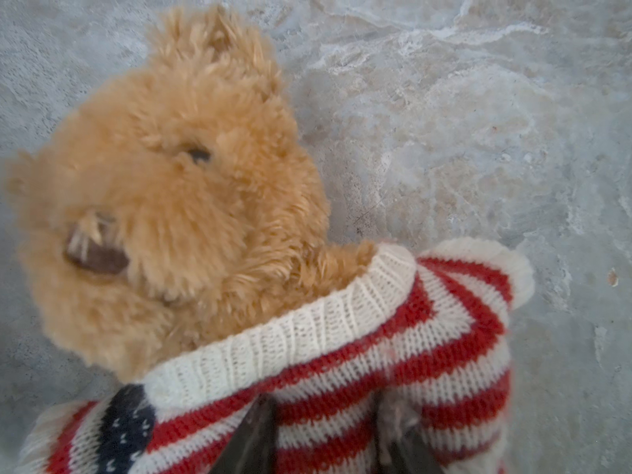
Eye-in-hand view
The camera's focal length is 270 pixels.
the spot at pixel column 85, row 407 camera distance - 10.9 cm.
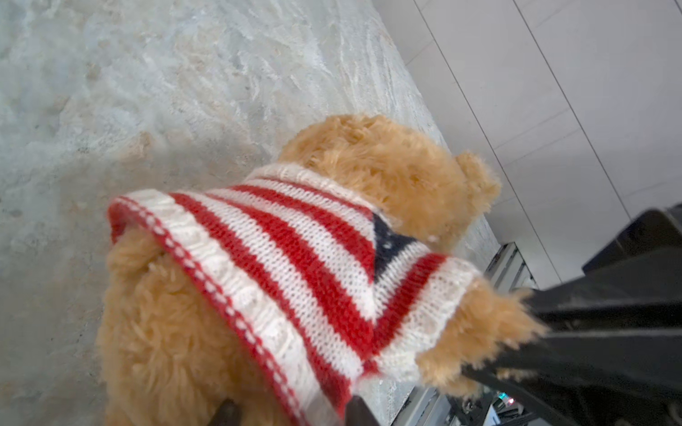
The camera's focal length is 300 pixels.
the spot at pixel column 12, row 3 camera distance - 19.7 cm.
